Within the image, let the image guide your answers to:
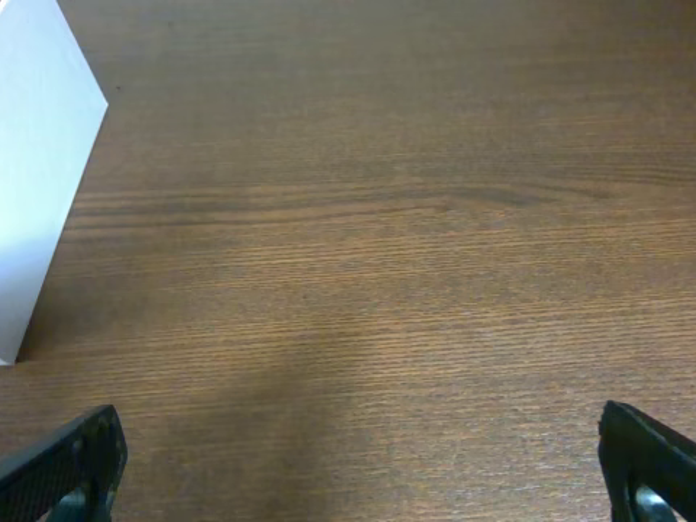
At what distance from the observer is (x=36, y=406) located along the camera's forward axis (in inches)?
8.16

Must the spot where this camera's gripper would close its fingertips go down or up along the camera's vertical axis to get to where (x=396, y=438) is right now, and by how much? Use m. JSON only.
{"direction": "down", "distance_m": 0.041}

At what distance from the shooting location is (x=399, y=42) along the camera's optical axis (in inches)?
14.54

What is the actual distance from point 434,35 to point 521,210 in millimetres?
187

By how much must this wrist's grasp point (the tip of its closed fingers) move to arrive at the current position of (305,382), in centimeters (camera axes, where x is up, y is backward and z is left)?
(-2.0, -11.9, 1.9)

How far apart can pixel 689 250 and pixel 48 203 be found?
34.7cm

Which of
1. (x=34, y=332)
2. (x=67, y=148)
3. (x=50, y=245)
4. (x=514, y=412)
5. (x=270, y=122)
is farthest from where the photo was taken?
(x=270, y=122)

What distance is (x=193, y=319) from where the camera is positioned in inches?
9.12

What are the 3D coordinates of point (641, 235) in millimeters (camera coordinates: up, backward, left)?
(14, -260, -164)

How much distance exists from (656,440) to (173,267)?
0.23 metres

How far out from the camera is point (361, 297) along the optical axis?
0.783 ft

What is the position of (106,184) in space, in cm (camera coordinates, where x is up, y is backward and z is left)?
(4.6, -28.3, 14.6)

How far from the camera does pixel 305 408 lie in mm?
207

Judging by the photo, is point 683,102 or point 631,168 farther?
point 683,102

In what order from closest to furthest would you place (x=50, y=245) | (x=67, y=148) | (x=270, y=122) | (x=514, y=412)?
(x=514, y=412) → (x=50, y=245) → (x=67, y=148) → (x=270, y=122)

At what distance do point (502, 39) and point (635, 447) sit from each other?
364 mm

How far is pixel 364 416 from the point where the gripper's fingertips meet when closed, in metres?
0.12

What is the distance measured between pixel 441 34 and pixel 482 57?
4.3 cm

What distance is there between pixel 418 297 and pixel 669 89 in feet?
0.86

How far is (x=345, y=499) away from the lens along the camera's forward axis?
0.19m

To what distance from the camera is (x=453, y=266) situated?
249 mm

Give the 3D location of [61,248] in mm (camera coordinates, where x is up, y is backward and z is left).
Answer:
(7, -256, 156)

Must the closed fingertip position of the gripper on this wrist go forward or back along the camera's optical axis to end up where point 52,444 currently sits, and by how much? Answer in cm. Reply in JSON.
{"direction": "back", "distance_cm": 2.0}

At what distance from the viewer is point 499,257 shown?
0.25 metres

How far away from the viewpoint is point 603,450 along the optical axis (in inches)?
3.67

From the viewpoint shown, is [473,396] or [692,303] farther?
[692,303]
